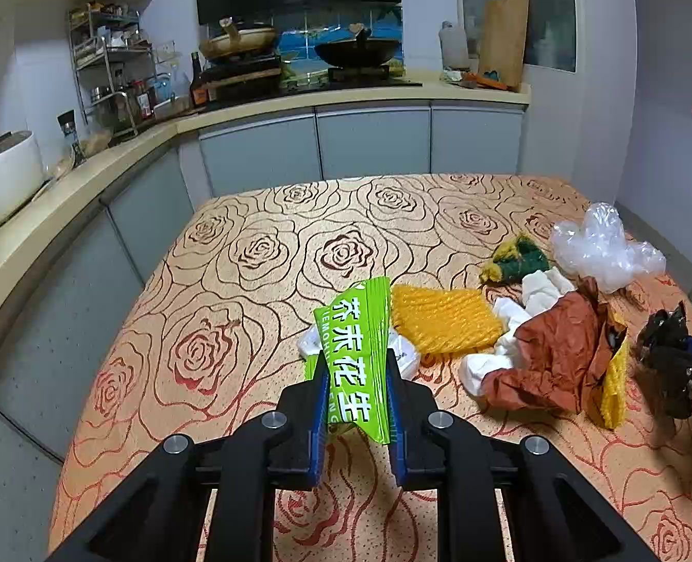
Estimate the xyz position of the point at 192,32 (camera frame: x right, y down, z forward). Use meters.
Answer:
(-0.690, -1.110, 0.967)

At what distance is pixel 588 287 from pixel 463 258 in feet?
0.513

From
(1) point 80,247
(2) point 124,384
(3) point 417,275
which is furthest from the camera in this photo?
(1) point 80,247

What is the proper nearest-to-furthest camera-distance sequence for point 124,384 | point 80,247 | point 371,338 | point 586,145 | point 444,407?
point 371,338 → point 444,407 → point 124,384 → point 80,247 → point 586,145

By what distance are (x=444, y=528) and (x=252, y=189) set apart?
1033mm

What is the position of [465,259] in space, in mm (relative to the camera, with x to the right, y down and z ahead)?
(123, -22, 312)

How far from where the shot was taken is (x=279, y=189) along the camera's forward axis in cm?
48.6

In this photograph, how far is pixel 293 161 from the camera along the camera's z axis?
0.937m

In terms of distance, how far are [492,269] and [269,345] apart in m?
0.204

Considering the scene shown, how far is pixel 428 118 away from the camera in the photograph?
904 millimetres

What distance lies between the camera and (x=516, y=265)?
26.7cm

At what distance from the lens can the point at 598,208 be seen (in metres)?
0.235

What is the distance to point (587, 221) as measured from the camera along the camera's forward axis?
240 millimetres

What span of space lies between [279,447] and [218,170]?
1.009 meters

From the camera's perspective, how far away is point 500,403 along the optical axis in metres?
0.163

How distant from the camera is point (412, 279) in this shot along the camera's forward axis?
294 millimetres

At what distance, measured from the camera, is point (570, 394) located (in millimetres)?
140

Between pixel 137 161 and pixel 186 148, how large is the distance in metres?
0.304

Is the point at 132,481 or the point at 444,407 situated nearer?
the point at 132,481

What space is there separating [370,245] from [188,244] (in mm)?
241

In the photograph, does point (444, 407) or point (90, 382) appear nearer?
point (444, 407)

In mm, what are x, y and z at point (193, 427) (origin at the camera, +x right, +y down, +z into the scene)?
(-108, 103, 189)
